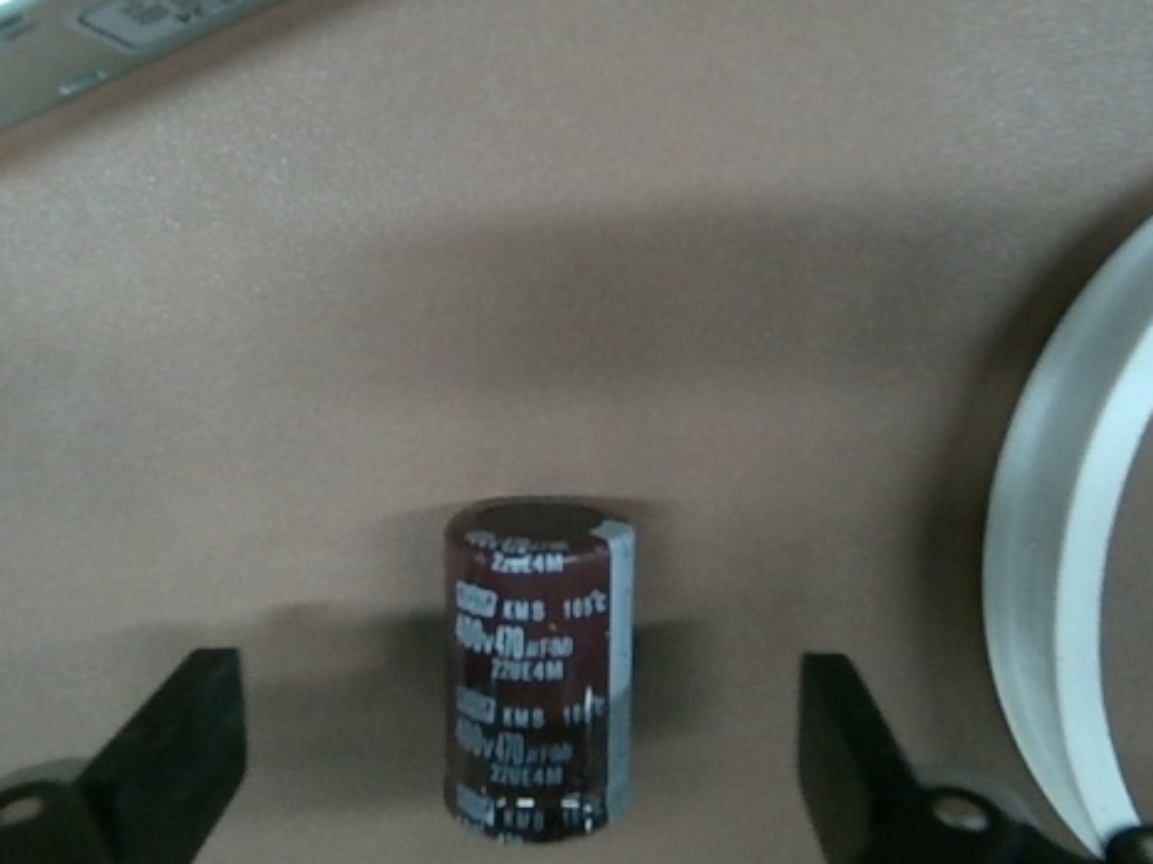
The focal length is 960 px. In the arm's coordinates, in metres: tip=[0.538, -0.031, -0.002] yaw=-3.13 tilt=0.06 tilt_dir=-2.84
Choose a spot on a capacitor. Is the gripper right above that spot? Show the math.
Capacitor: at (536, 566)
Where the gripper would land: (520, 705)
Error right in the image ≈ 0.003 m
Error up in the image ≈ 0.031 m
Image right, in the arm's axes = (cos(yaw), sin(yaw)) = (cos(-3.13), sin(-3.13)) = (-1.000, -0.012)
Image up, in the arm's axes = (-sin(yaw), cos(yaw)) = (0.012, -1.000)
Move = error right * image right + error up * image up = 0.003 * (-1.000, -0.012) + 0.031 * (0.012, -1.000) = (-0.003, -0.031) m
New position = tip + move = (0.538, -0.031) + (-0.003, -0.031) = (0.535, -0.062) m
Length of the move = sqrt((-0.003)^2 + (-0.031)^2) = 0.031 m
Lined up (within 0.02 m)? 0.031 >= 0.02, so no
